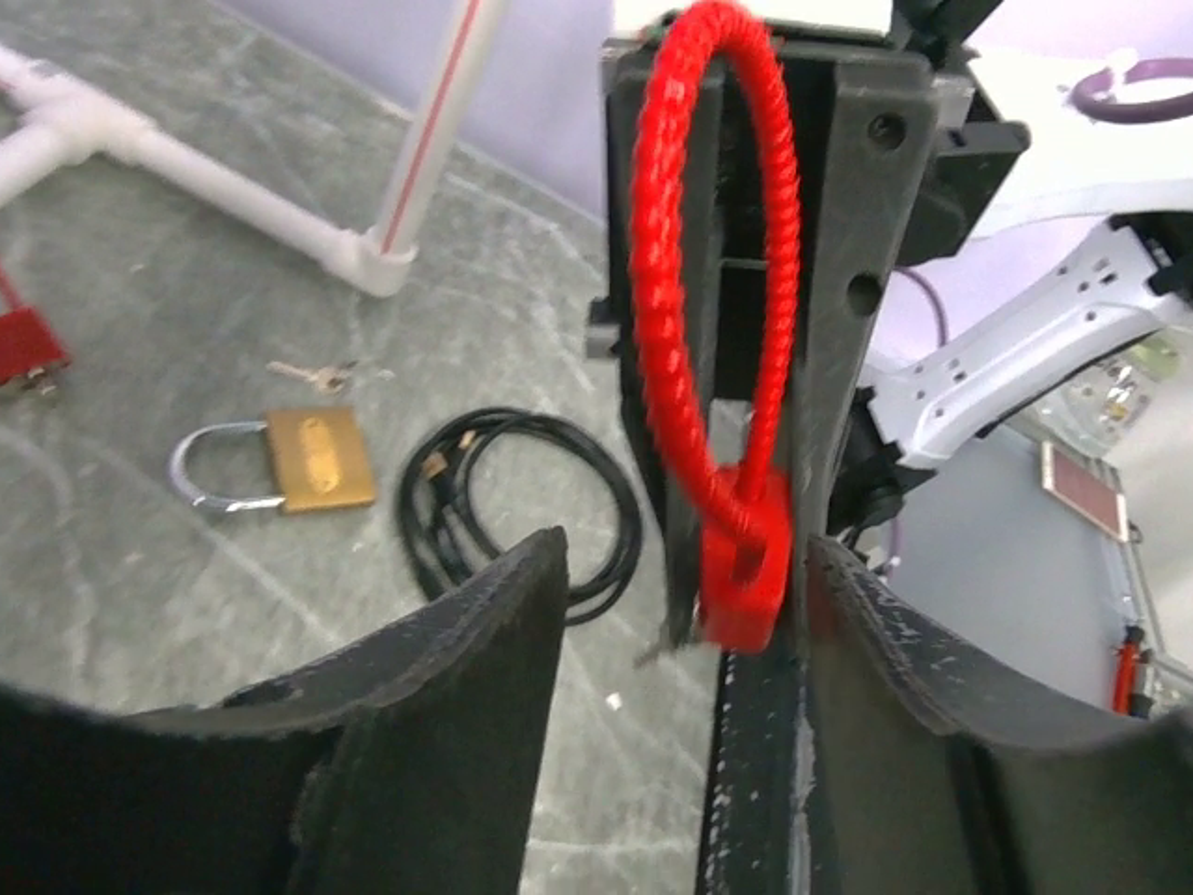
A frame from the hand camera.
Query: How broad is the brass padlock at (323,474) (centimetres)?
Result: Best guess: 5.4 cm.
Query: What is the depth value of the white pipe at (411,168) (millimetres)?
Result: 478 mm, roughly.
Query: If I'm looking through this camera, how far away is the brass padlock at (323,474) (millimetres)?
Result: 464 mm.
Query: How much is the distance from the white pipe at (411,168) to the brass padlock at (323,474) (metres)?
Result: About 0.188 m apart.
